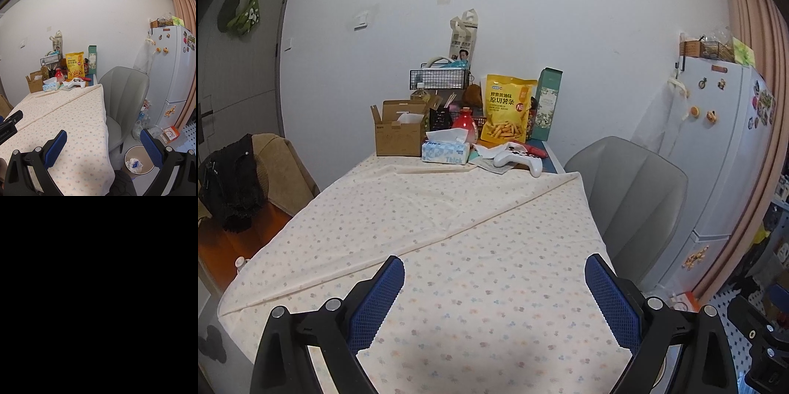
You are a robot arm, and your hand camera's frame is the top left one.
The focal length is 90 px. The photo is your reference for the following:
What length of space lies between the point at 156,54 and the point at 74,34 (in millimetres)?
1029

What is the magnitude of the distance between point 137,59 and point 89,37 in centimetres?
68.0

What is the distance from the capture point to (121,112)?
74.9 cm

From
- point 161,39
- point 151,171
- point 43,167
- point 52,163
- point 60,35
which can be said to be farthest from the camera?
point 60,35

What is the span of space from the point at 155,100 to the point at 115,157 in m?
0.863

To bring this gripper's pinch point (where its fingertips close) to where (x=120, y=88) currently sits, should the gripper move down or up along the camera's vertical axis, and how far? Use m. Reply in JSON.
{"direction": "up", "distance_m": 0.122}

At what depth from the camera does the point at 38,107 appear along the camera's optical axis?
1.694 feet

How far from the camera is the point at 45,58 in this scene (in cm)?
89.9

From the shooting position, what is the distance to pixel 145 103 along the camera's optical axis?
1.204 meters

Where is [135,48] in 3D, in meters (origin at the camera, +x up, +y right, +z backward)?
(0.666, 0.480, -1.026)

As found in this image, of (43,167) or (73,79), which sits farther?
(73,79)

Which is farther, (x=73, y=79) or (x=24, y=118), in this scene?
(x=73, y=79)

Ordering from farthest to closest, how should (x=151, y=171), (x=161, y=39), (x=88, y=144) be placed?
(x=161, y=39)
(x=151, y=171)
(x=88, y=144)

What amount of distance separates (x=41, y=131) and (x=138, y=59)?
1274 millimetres

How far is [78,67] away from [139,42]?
33.81 inches

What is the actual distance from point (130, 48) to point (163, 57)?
440mm

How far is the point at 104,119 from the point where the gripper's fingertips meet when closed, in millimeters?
318

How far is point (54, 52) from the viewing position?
0.922m

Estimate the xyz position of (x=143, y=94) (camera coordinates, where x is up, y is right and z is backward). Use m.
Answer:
(0.023, 0.275, -0.517)

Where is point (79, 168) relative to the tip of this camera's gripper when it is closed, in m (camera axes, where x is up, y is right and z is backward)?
(-0.174, -0.069, -0.098)

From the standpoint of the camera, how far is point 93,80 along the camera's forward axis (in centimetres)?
92.4

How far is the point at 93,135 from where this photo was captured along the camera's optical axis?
343 millimetres

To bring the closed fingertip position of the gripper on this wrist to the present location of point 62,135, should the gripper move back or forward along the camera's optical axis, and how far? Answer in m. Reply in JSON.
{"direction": "back", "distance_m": 0.033}

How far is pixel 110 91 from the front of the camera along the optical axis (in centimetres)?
82.1

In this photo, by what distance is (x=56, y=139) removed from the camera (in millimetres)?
82

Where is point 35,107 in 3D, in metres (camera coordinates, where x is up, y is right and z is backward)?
(-0.056, -0.424, -0.519)

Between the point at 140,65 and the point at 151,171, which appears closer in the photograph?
the point at 151,171
